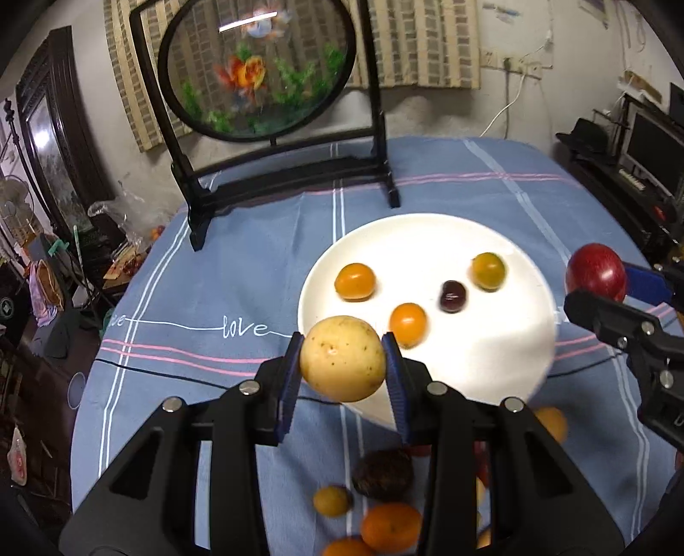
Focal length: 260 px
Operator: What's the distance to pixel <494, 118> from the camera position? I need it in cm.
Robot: 84.4 centimetres
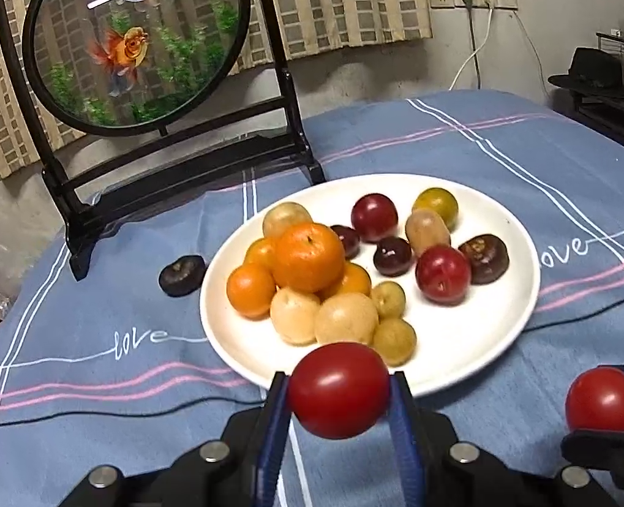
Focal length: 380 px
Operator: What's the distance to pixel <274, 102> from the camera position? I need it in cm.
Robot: 46.0 centimetres
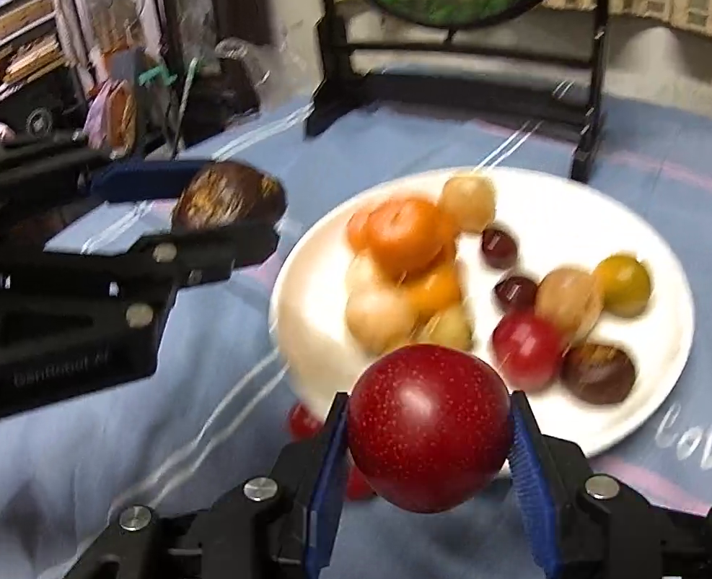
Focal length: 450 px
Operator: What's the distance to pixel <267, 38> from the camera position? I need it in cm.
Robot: 149.7 centimetres
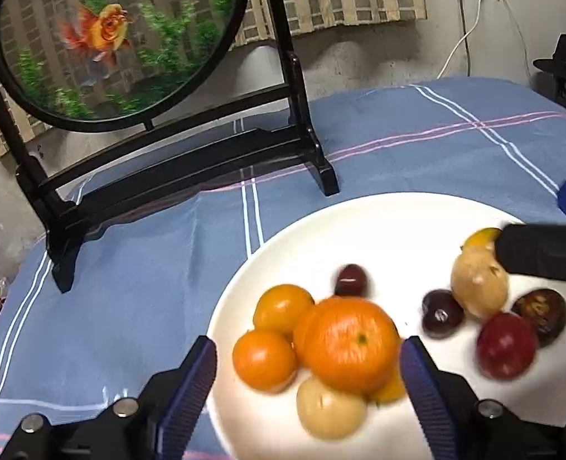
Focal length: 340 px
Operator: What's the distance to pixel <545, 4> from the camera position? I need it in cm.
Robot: 77.8 centimetres
